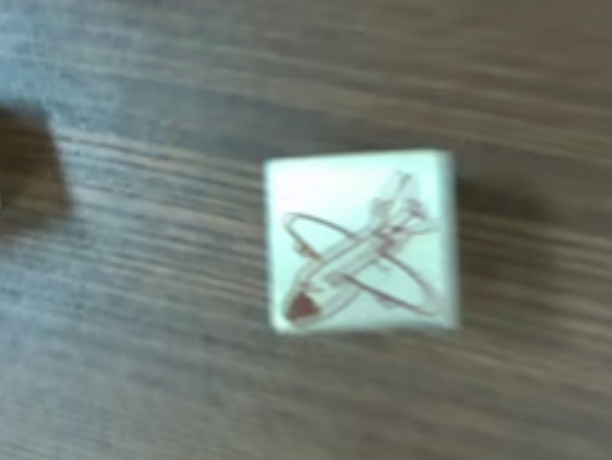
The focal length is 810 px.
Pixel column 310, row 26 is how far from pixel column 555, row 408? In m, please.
0.091 m

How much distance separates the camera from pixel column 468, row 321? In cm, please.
16.2 cm

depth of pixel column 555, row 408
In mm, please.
159 mm

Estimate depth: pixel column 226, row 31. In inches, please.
6.8 in

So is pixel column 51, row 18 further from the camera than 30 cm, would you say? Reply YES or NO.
NO

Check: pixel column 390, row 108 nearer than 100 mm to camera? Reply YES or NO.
NO

